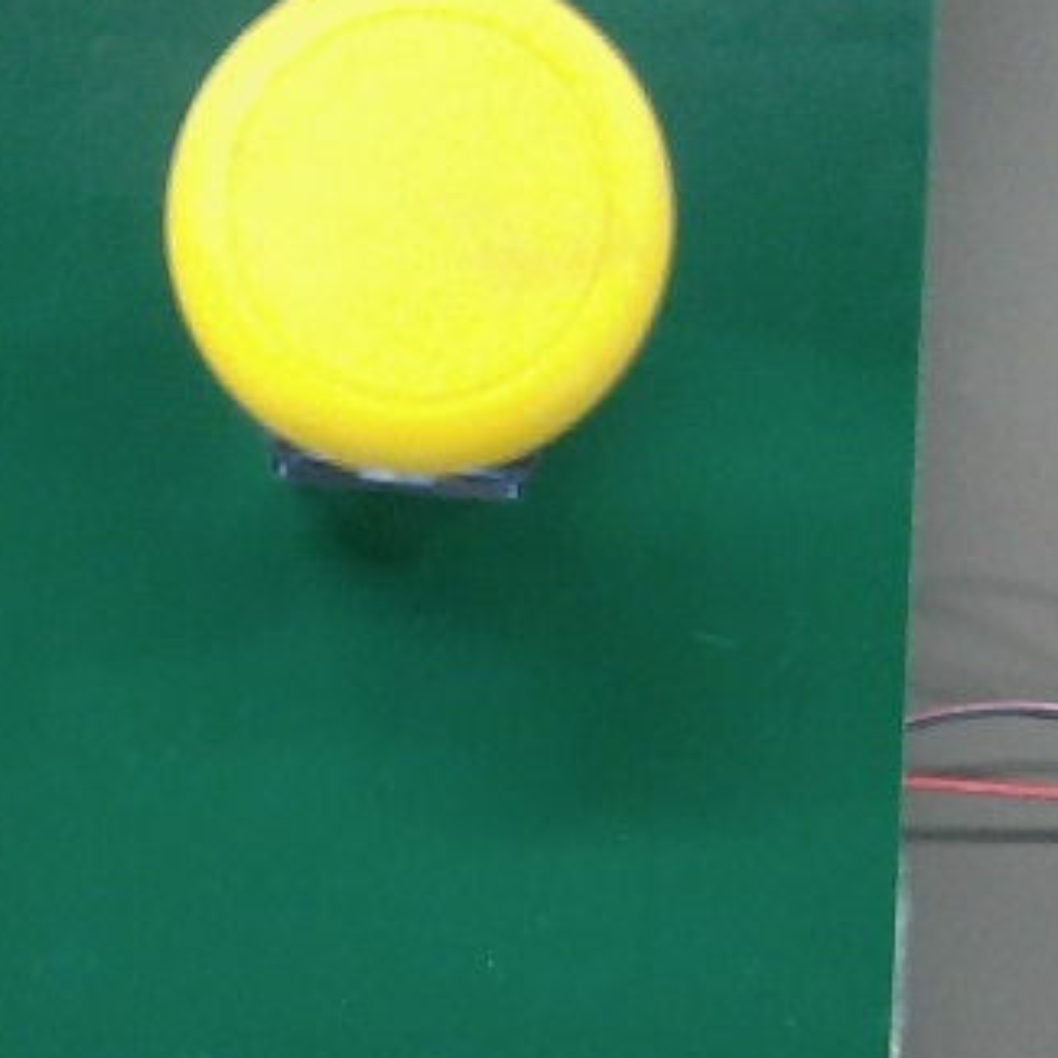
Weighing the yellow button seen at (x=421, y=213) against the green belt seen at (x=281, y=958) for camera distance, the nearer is the yellow button.
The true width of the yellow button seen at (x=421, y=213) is 4.4 centimetres.
